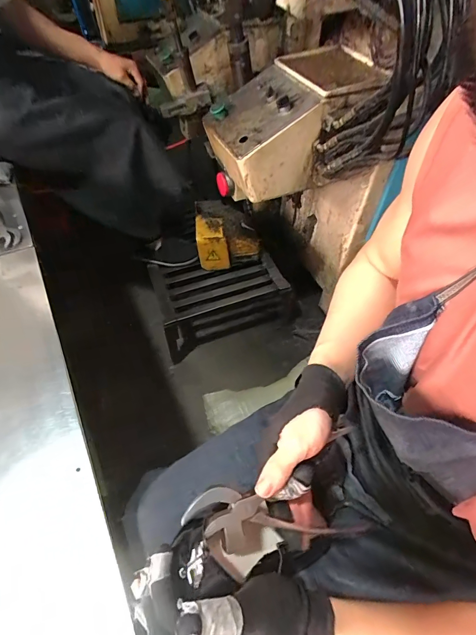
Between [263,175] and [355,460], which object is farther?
[263,175]

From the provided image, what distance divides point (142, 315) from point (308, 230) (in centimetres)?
71.8

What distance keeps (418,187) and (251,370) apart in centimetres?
116.2

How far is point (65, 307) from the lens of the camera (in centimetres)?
117.3

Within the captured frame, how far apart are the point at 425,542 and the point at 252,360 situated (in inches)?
39.93

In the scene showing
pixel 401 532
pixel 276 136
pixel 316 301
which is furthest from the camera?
pixel 316 301

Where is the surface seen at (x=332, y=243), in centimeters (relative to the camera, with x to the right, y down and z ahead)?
(33.7, -26.2, 123.9)

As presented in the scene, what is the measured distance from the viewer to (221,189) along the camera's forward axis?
39.91 inches

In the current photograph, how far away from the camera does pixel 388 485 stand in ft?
1.447

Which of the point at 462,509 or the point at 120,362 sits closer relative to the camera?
the point at 462,509

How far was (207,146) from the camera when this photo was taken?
3.789ft

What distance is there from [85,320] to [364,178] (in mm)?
1015

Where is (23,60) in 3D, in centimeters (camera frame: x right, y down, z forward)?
(-59.8, -71.2, 95.9)

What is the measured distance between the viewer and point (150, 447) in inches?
47.90

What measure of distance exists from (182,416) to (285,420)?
1042 millimetres

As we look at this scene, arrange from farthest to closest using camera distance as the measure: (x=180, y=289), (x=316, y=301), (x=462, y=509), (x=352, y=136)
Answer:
(x=316, y=301) → (x=180, y=289) → (x=352, y=136) → (x=462, y=509)

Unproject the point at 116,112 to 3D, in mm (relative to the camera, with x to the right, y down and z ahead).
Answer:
(-349, -587, 996)

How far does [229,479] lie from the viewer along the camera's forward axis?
0.429 m

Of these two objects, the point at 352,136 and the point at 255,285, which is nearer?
the point at 352,136

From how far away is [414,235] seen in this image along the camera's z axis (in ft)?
0.997

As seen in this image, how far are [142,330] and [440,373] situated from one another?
3.832 feet

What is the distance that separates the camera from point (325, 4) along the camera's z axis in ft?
2.084

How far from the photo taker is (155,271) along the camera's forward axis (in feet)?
4.246
